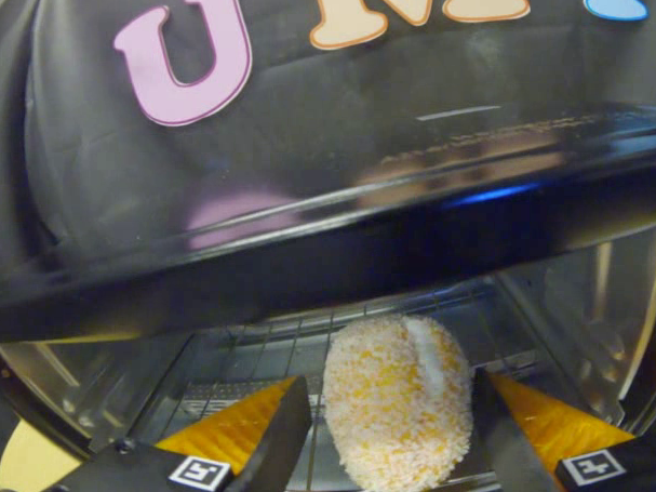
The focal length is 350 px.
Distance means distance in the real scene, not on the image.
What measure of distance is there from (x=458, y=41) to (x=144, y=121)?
0.549 m

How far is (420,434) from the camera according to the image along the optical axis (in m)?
0.094

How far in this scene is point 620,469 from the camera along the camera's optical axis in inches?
1.68

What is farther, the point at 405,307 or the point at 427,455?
the point at 405,307

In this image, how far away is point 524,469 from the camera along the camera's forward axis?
0.069m

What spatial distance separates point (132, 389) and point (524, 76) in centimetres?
61.6

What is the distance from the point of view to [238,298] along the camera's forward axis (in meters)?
0.053

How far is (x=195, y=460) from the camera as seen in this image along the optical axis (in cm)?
7.4

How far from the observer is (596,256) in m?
0.090

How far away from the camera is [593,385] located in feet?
0.330

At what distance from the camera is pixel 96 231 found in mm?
665

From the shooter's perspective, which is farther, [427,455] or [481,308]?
[481,308]

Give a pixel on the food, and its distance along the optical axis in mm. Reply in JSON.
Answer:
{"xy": [399, 406], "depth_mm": 101}

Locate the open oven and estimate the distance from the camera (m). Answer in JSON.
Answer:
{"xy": [392, 253], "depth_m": 0.047}

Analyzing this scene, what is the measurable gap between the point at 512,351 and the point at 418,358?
11.4 centimetres

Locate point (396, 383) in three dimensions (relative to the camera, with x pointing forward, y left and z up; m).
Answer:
(0.107, -0.021, -0.052)

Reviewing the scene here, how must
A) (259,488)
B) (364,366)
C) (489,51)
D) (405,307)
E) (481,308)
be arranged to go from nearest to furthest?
(259,488)
(364,366)
(481,308)
(405,307)
(489,51)

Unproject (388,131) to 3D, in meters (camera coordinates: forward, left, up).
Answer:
(0.493, -0.084, 0.195)

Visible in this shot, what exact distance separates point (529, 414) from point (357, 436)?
0.058 meters

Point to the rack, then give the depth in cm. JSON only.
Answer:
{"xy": [259, 356], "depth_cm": 28.6}
